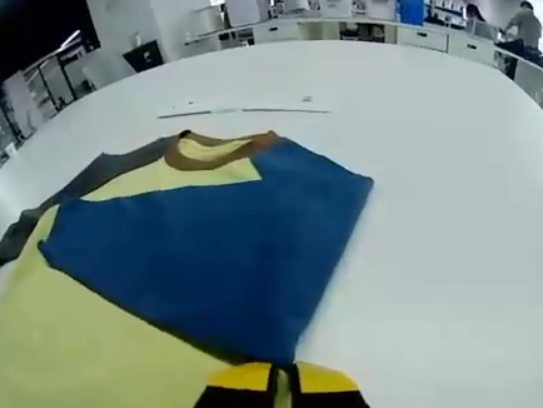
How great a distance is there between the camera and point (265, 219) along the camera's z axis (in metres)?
0.179

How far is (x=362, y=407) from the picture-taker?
0.197 feet

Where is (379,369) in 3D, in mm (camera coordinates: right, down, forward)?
(53, 79, 102)

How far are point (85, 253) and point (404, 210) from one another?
268 mm

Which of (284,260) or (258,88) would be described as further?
(258,88)

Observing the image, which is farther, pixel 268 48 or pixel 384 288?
pixel 268 48

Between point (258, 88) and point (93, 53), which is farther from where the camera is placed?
point (93, 53)

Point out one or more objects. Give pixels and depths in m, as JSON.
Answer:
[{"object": "blue sleeve", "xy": [208, 244], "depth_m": 0.173}]

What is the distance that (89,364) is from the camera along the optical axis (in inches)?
4.75

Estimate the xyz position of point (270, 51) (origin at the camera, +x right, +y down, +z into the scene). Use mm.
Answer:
(-4, -450, 680)

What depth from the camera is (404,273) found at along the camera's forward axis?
0.138 m

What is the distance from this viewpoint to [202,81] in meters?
0.544

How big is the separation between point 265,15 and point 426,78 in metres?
2.251

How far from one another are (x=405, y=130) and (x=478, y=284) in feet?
0.616

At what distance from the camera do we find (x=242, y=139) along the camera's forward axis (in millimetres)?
276

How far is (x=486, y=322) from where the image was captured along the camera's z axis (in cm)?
10.2

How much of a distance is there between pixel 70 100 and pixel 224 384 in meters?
6.891

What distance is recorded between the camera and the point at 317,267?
0.473 ft
